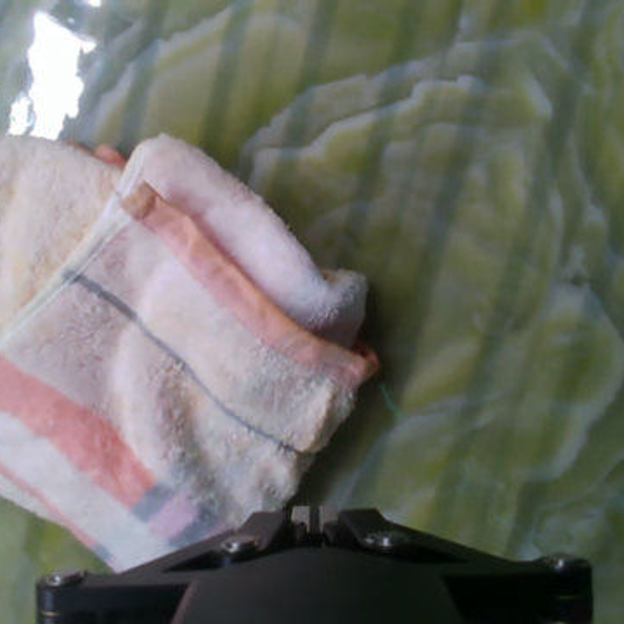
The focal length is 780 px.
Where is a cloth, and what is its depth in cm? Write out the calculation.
Position in the image: (125, 387)
Edge pixels: (27, 509), (229, 177)
Span in pixels = sqrt((229 - 27)^2 + (509 - 177)^2) = 389 px
Actual span: about 18.5 cm
Distance from the camera = focal length * actual span / span in pixels = 780 * 18.5 / 389 = 37.1 cm
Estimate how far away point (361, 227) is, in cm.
38.0
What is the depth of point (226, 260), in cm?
34.4
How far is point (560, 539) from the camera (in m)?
0.386
